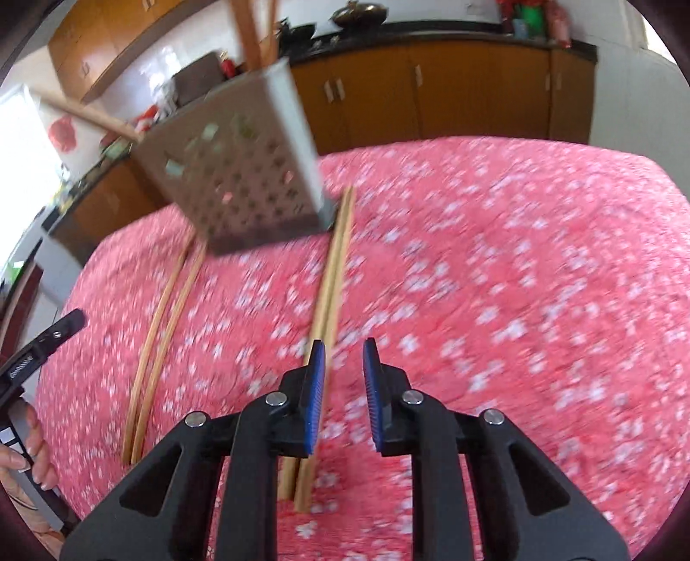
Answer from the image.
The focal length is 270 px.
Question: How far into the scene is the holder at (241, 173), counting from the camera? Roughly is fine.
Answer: It's about 18 cm away.

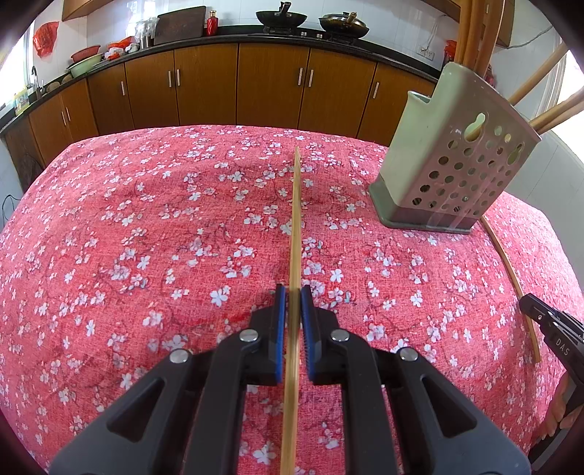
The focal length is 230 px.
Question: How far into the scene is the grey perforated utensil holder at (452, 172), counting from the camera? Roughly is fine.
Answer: It's about 13 cm away.

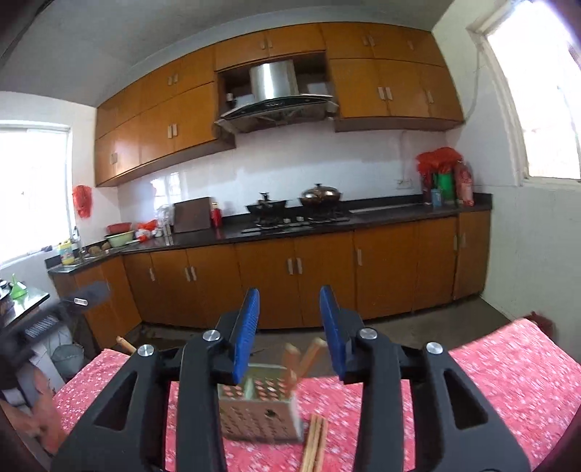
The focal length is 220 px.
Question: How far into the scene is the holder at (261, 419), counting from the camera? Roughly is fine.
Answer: It's about 22 cm away.

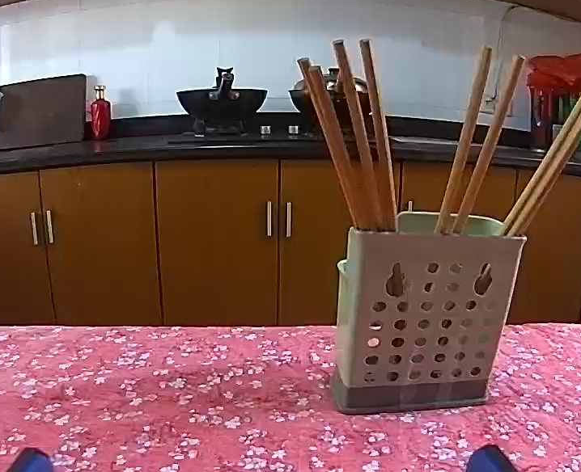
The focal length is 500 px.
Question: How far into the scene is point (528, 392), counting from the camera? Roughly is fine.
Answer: It's about 38 cm away.

